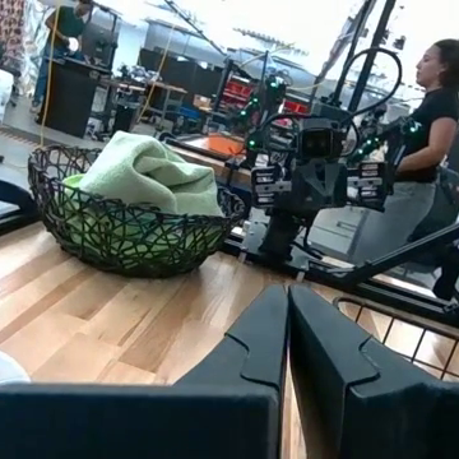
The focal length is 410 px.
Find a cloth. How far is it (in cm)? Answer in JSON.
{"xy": [138, 174], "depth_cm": 51.1}
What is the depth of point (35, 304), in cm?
43.4
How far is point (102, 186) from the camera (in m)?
0.498
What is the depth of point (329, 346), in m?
0.072
